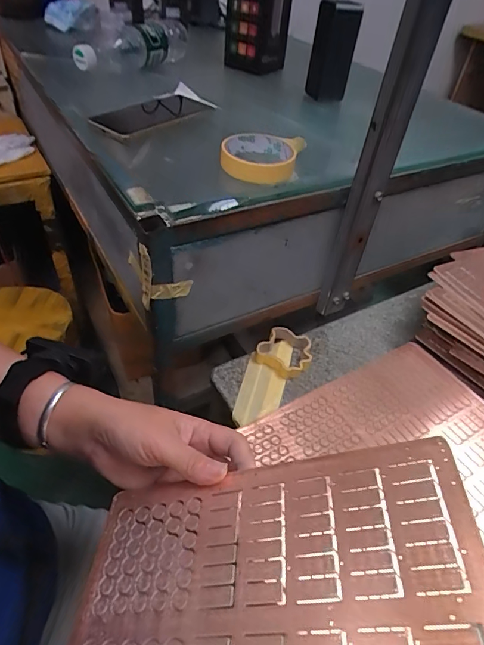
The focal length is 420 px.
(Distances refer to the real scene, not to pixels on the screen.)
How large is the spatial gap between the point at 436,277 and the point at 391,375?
16.9cm

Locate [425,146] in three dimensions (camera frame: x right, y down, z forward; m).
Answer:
(0.229, -0.219, 0.521)

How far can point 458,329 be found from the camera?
1.833 feet

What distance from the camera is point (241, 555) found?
0.818ft

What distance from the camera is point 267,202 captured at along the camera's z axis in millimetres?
441

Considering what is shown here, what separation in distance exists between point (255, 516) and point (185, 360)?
87.1 cm

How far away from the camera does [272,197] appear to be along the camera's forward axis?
1.463 ft

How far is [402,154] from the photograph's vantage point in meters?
0.493

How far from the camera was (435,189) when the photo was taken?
59.0cm

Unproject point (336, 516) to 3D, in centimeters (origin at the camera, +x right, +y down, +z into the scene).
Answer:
(5.5, 11.3, 24.4)

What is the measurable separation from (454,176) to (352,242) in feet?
0.647

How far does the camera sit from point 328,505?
0.251 meters

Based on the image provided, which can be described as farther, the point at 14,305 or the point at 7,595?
the point at 14,305

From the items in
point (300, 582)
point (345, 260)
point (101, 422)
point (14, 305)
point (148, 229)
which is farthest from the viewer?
point (14, 305)

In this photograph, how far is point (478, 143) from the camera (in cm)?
60.1

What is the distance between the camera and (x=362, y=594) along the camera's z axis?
211mm

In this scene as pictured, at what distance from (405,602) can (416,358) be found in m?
0.401

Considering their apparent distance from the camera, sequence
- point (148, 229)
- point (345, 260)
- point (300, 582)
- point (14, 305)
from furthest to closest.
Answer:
1. point (14, 305)
2. point (345, 260)
3. point (148, 229)
4. point (300, 582)

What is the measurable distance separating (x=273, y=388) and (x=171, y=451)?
279 millimetres

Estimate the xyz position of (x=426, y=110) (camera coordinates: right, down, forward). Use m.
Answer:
(0.215, -0.247, 0.488)

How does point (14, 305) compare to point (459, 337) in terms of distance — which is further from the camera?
point (14, 305)

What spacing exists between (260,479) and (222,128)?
58.3cm

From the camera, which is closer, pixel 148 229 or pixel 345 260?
pixel 148 229
